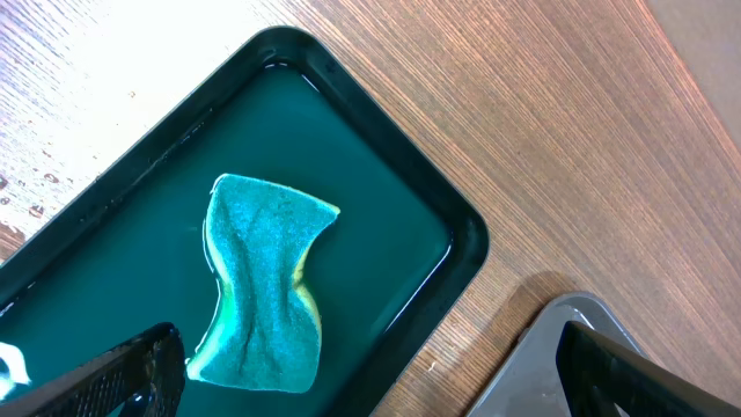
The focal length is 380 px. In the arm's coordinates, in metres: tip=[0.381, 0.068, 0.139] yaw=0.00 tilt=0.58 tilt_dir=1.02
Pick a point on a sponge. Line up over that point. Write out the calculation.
Sponge: pixel (258, 348)
Where the gripper would land: (300, 276)
Offset right in the image ≈ -0.021 m
Offset up in the image ≈ -0.037 m
Image right, in the arm's axes = (cos(yaw), sin(yaw)) = (cos(0.00), sin(0.00)) = (1.000, 0.000)
Image up, in the arm's axes = (-sin(yaw), cos(yaw)) = (0.000, 1.000)
Move = offset right · image right + offset up · image up = -0.021 · (1.000, 0.000) + (-0.037) · (0.000, 1.000) = (-0.021, -0.037) m
New position = tip + move = (0.381, 0.068) + (-0.021, -0.037) = (0.360, 0.031) m
Distance to move = √((-0.021)² + (-0.037)²) = 0.043 m
Lined up already (within 0.02 m)? 0.043 ≥ 0.02, so no
